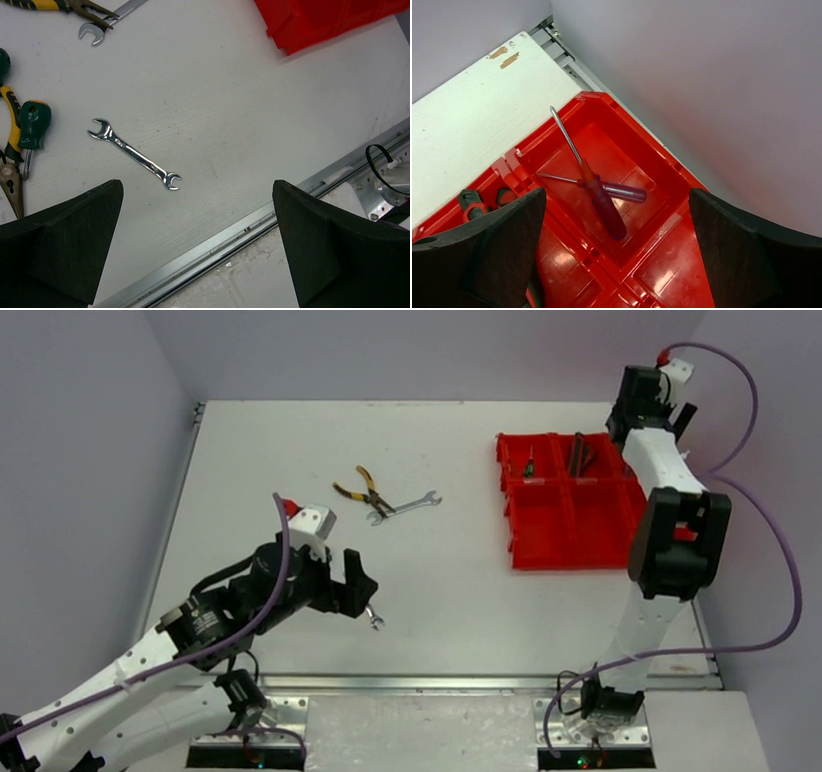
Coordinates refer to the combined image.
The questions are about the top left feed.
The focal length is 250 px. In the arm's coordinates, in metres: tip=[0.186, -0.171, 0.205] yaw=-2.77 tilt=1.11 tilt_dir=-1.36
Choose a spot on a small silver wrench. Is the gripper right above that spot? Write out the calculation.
Small silver wrench: pixel (134, 155)
Spot straight below the gripper: (157, 198)
Offset right in the picture ≈ -0.034 m
Offset up in the picture ≈ 0.059 m
Picture right, in the arm's axes = (cos(yaw), sin(yaw)) = (cos(-2.77), sin(-2.77)) = (-0.932, -0.363)
Picture up, in the arm's axes = (-sin(yaw), cos(yaw)) = (0.363, -0.932)
Move = offset right × picture right + offset up × picture up = -0.034 × (-0.932, -0.363) + 0.059 × (0.363, -0.932) = (0.053, -0.043) m
Target = tip + move = (0.186, -0.171) + (0.053, -0.043) = (0.239, -0.214) m
Distance to move = √(0.053² + (-0.043)²) = 0.068 m
Lined up (within 0.02 m)? 0.068 ≥ 0.02, so no
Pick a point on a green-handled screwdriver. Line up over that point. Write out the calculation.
Green-handled screwdriver: pixel (33, 122)
Spot straight below the gripper: (157, 198)
Offset right in the picture ≈ -0.152 m
Offset up in the picture ≈ 0.086 m
Picture right, in the arm's axes = (cos(yaw), sin(yaw)) = (cos(-2.77), sin(-2.77)) = (-0.932, -0.363)
Picture up, in the arm's axes = (-sin(yaw), cos(yaw)) = (0.363, -0.932)
Move = offset right × picture right + offset up × picture up = -0.152 × (-0.932, -0.363) + 0.086 × (0.363, -0.932) = (0.173, -0.025) m
Target = tip + move = (0.186, -0.171) + (0.173, -0.025) = (0.359, -0.196) m
Distance to move = √(0.173² + (-0.025)²) = 0.175 m
Lined up to begin with (within 0.02 m)? 0.175 ≥ 0.02, so no
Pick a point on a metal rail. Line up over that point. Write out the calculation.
Metal rail: pixel (256, 221)
Spot straight below the gripper: (157, 198)
Offset right in the picture ≈ 0.153 m
Offset up in the picture ≈ -0.034 m
Picture right, in the arm's axes = (cos(yaw), sin(yaw)) = (cos(-2.77), sin(-2.77)) = (-0.932, -0.363)
Picture up, in the arm's axes = (-sin(yaw), cos(yaw)) = (0.363, -0.932)
Move = offset right × picture right + offset up × picture up = 0.153 × (-0.932, -0.363) + (-0.034) × (0.363, -0.932) = (-0.155, -0.024) m
Target = tip + move = (0.186, -0.171) + (-0.155, -0.024) = (0.031, -0.195) m
Distance to move = √((-0.155)² + (-0.024)²) = 0.157 m
Lined up to begin with (within 0.02 m)? 0.157 ≥ 0.02, so no
